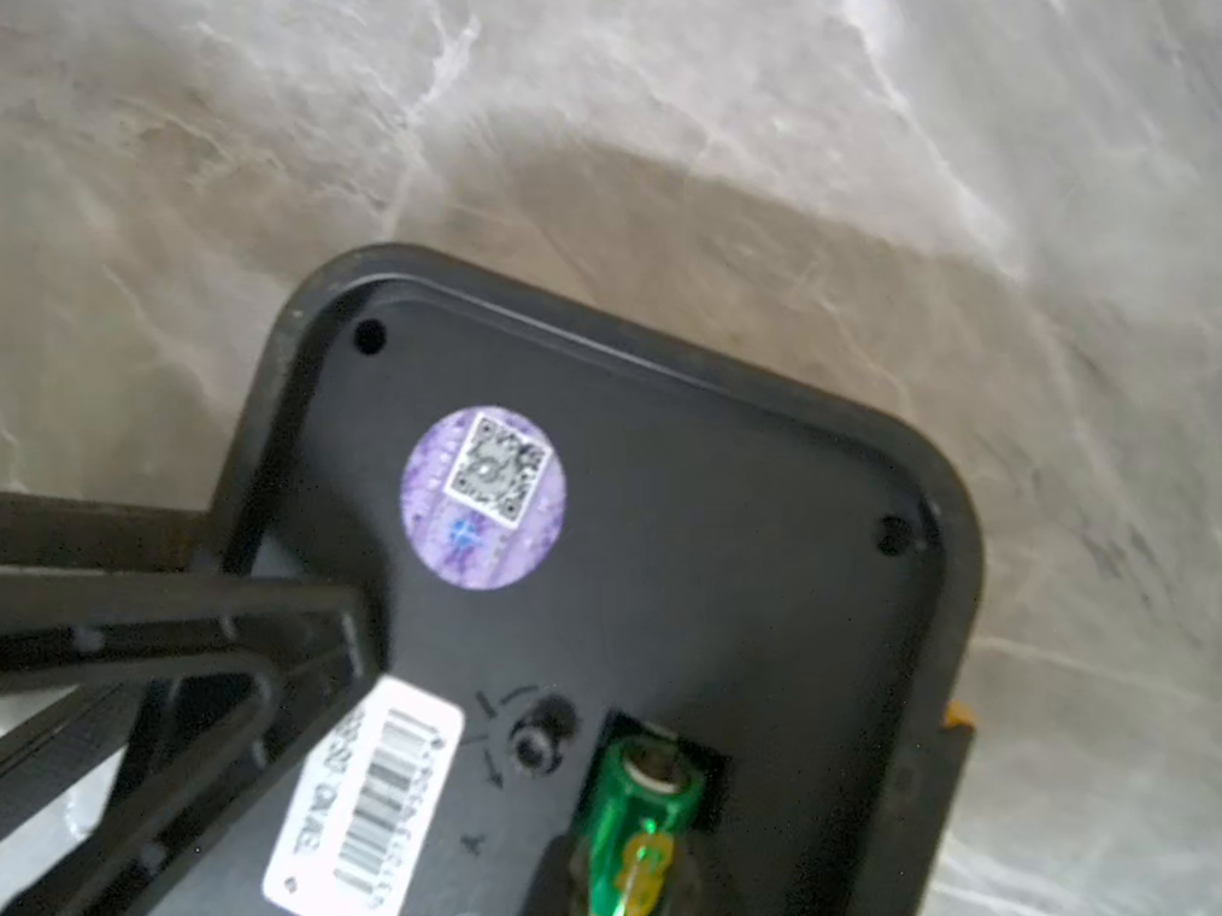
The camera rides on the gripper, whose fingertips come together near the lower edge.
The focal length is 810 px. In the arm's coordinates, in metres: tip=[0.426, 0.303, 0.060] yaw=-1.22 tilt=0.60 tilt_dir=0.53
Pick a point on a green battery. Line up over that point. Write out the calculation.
Green battery: at (641, 797)
Where the gripper would land: (633, 858)
Offset right in the image ≈ 0.001 m
Offset up in the image ≈ 0.007 m
Image right, in the arm's axes = (cos(yaw), sin(yaw)) = (cos(-1.22), sin(-1.22)) = (0.344, -0.939)
Image up, in the arm's axes = (-sin(yaw), cos(yaw)) = (0.939, 0.344)
Move = offset right × image right + offset up × image up = 0.001 × (0.344, -0.939) + 0.007 × (0.939, 0.344) = (0.007, 0.001) m
Target = tip + move = (0.426, 0.303) + (0.007, 0.001) = (0.433, 0.304) m
Distance to move = √(0.007² + 0.001²) = 0.007 m
Lined up to begin with (within 0.02 m)? 0.007 < 0.02, so yes
